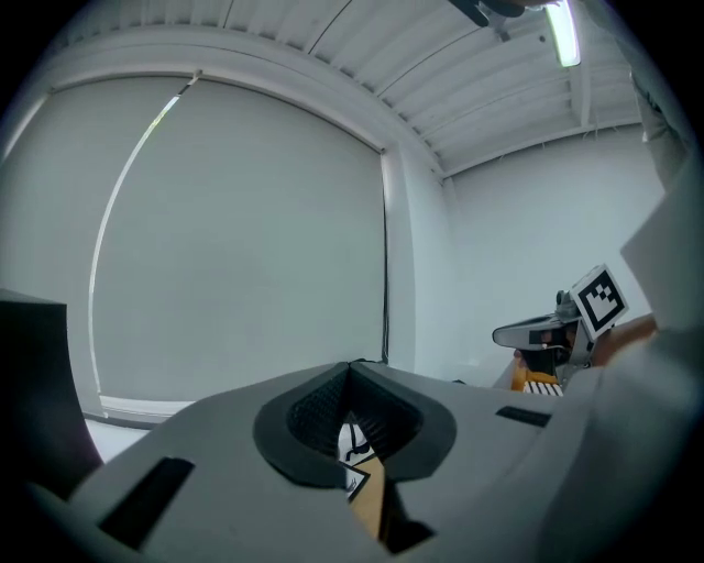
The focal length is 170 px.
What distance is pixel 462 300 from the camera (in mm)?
1657

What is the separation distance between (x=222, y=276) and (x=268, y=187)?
1.669 feet

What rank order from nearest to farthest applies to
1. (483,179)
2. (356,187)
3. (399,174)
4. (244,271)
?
(244,271)
(356,187)
(399,174)
(483,179)

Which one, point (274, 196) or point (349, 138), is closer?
point (274, 196)

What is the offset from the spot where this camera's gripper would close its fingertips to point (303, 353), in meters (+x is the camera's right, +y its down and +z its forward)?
(-0.235, 0.301, 0.692)

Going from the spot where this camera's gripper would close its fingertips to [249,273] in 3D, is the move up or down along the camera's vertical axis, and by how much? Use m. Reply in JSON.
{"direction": "up", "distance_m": 0.104}

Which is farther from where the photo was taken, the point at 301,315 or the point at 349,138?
the point at 349,138

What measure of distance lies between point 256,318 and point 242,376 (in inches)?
10.73

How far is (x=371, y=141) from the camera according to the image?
4.295 ft

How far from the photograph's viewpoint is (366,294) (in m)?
1.12

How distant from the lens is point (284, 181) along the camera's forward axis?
2.636 ft

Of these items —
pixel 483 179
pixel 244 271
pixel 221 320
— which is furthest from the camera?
pixel 483 179

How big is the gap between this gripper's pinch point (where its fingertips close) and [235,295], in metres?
0.72

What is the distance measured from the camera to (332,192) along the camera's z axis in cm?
100.9

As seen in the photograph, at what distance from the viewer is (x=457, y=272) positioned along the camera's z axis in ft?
5.63

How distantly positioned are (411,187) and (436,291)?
93.0cm

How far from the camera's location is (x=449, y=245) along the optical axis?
165.1 cm

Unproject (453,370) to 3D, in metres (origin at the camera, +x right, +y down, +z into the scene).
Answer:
(1.146, 0.926, 1.503)

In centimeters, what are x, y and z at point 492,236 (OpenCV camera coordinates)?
(157.9, -52.1, 144.4)

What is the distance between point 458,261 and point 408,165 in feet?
3.90

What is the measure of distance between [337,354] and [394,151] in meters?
1.83

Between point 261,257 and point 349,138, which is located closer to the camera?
point 261,257

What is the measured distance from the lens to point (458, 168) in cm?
162.8

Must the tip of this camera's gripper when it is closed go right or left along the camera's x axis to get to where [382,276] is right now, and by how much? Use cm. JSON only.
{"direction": "right", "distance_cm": 25.5}

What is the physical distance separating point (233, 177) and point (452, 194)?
2.31 meters

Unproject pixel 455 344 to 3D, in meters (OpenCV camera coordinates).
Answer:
(1.157, 0.645, 1.537)

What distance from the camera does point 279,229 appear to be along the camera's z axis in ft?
2.56
